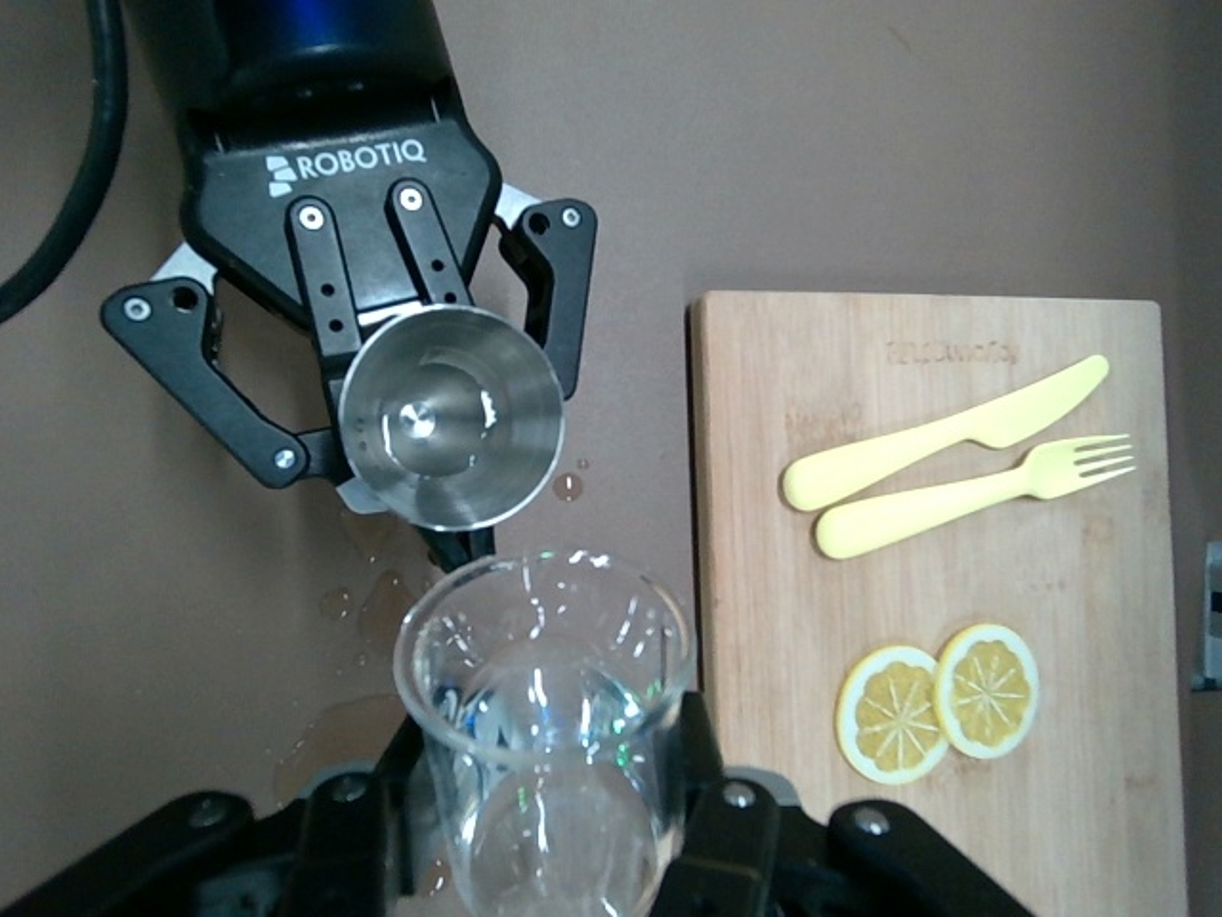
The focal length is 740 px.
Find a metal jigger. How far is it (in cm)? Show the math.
Position in the image: (451, 405)
Opposite edges: (338, 418), (562, 418)
Size in the image = 562 - 338 = 224 px
Actual size ≈ 4.6 cm
Distance = focal length × actual size / size in the image = 740 × 4.6 / 224 = 15.2 cm
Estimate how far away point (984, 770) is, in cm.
32.8
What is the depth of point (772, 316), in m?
0.307
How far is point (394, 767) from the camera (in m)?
0.126
